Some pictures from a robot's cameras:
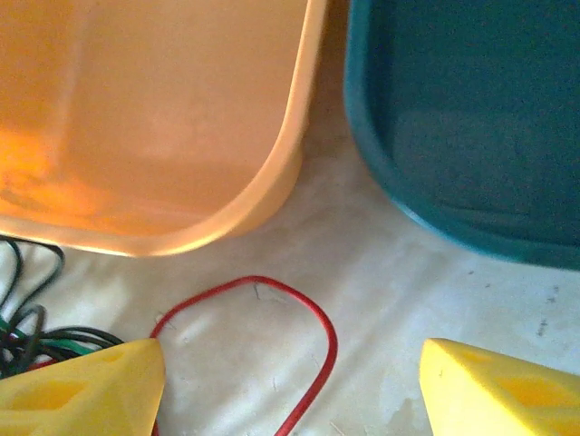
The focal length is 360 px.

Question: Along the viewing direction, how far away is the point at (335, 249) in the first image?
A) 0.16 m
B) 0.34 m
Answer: A) 0.16 m

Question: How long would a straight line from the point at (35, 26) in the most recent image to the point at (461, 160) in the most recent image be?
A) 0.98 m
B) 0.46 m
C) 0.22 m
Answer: C) 0.22 m

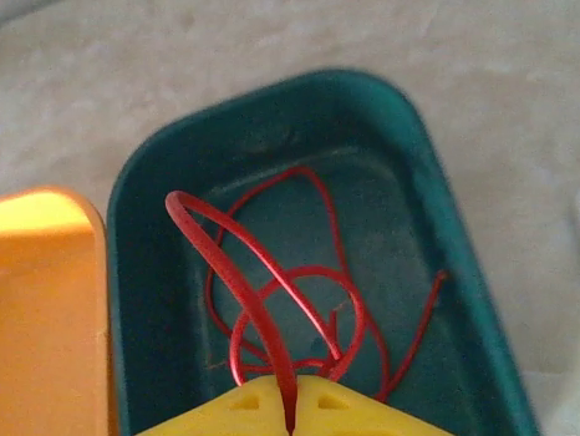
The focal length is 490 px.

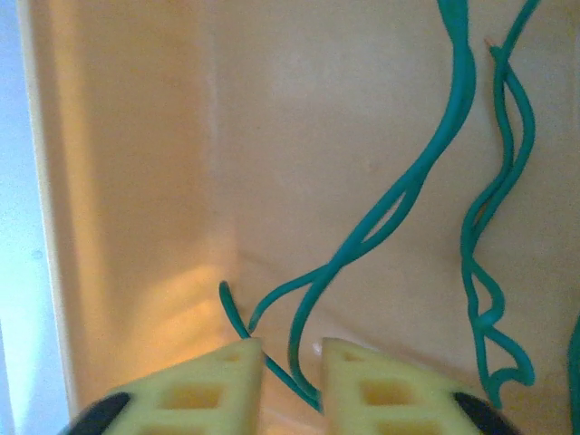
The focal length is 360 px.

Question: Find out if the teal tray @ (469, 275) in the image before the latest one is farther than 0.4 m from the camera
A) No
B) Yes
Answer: A) No

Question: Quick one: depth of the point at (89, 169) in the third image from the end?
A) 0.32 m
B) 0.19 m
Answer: B) 0.19 m

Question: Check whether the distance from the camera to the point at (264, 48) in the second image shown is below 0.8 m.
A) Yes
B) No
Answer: A) Yes

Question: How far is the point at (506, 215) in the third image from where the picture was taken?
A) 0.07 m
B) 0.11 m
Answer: B) 0.11 m

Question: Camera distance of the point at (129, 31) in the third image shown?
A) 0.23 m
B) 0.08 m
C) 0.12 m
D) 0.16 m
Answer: C) 0.12 m

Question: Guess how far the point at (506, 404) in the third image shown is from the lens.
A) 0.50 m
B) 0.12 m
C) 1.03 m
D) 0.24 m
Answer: B) 0.12 m

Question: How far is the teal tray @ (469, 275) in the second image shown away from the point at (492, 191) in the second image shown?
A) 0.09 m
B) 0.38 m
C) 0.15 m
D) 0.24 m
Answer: A) 0.09 m

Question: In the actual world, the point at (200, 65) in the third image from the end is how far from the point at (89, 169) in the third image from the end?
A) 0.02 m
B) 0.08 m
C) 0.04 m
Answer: B) 0.08 m

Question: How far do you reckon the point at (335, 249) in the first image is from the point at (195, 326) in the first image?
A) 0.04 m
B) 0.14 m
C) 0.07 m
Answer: C) 0.07 m

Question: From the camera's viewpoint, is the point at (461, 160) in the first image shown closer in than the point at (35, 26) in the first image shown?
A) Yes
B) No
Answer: A) Yes

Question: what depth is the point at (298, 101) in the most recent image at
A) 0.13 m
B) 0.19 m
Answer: A) 0.13 m

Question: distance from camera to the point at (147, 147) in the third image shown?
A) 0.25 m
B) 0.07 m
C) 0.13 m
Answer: C) 0.13 m

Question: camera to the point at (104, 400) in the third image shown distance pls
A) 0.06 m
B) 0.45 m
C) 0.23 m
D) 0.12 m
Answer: A) 0.06 m

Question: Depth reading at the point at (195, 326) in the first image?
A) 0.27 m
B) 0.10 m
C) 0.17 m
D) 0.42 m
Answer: C) 0.17 m

